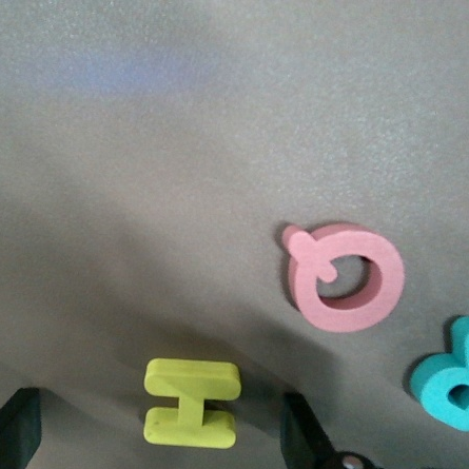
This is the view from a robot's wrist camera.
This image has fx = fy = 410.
My fingers need to get to the pink round letter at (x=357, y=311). Left or right, up or down, forward or back, by how much each?
=> 62mm to the right; 50mm up; 38mm back.
